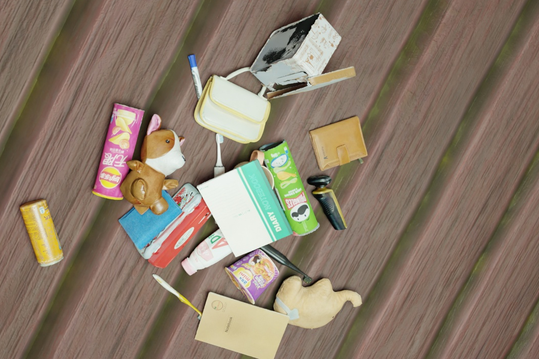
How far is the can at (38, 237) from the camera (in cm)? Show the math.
Edge pixels: (31, 201), (52, 265)
Actual size across the line of sight ≈ 15.3 cm
Size in pixels = √((52 - 31)² + (265 - 201)²) = 67 px
Focal length ≈ 470 px
Distance from the camera = focal length · actual size / size in pixels = 470 · 15.3 / 67 = 107.3 cm
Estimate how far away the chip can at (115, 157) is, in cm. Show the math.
Edge pixels: (129, 106), (105, 198)
Actual size across the line of sight ≈ 21.7 cm
Size in pixels = √((129 - 105)² + (198 - 106)²) = 95 px
Distance from the camera = focal length · actual size / size in pixels = 470 · 21.7 / 95 = 107.4 cm
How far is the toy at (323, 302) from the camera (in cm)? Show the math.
Edge pixels: (275, 297), (361, 304)
Actual size across the line of sight ≈ 22.1 cm
Size in pixels = √((361 - 275)² + (304 - 297)²) = 86 px
Distance from the camera = focal length · actual size / size in pixels = 470 · 22.1 / 86 = 120.8 cm
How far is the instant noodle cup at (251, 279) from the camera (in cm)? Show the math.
Edge pixels: (224, 268), (255, 303)
Actual size across the line of sight ≈ 11.4 cm
Size in pixels = √((255 - 224)² + (303 - 268)²) = 47 px
Distance from the camera = focal length · actual size / size in pixels = 470 · 11.4 / 47 = 114.0 cm
